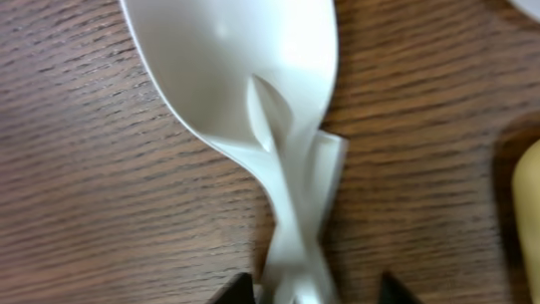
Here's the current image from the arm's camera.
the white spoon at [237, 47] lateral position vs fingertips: Left 17 millimeters
